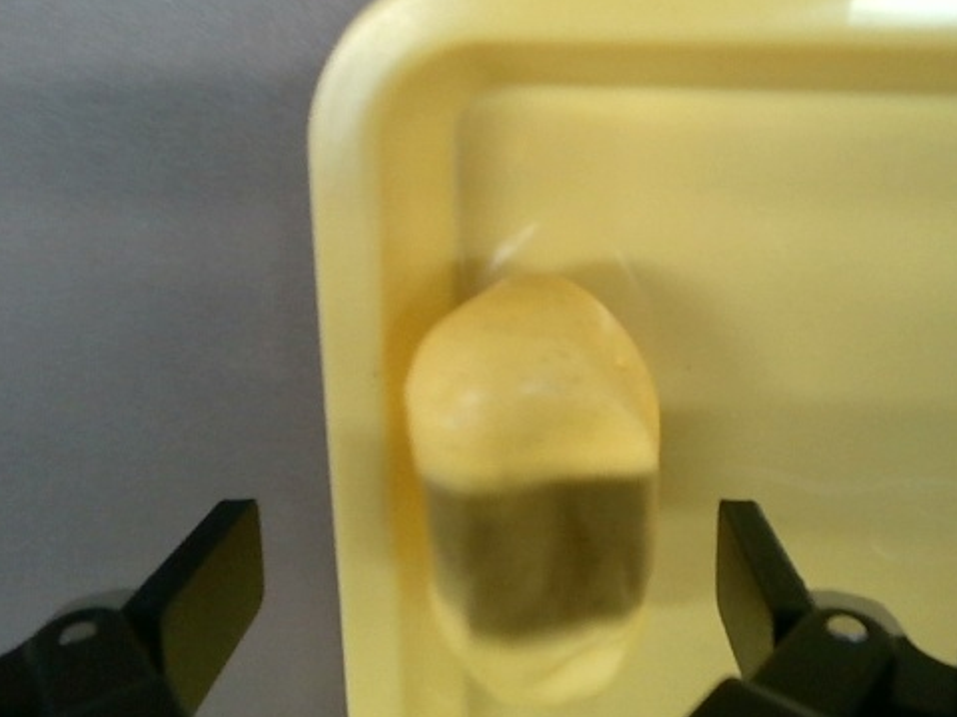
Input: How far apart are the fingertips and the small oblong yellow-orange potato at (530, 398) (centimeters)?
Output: approx. 3.3 centimeters
